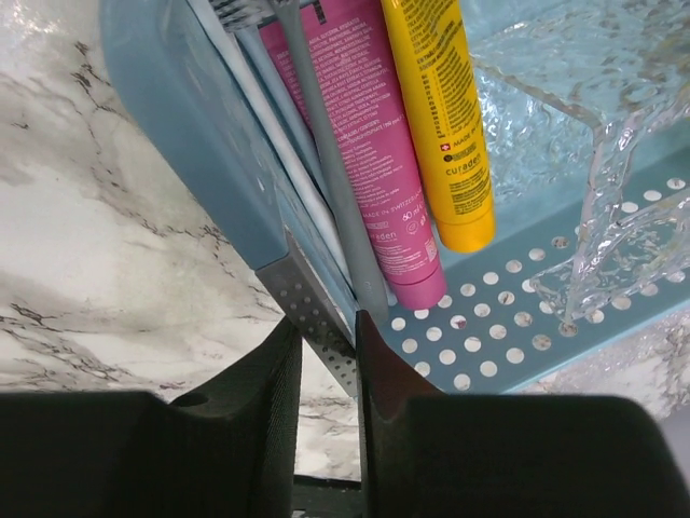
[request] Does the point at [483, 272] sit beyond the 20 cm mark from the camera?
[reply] Yes.
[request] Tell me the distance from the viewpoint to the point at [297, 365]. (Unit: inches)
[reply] 4.6 in.
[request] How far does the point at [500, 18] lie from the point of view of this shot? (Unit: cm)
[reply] 16.9 cm.
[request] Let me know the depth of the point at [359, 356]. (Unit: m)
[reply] 0.109 m.
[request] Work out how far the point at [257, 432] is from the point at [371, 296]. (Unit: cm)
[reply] 14.5 cm.
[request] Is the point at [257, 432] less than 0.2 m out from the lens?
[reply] Yes.
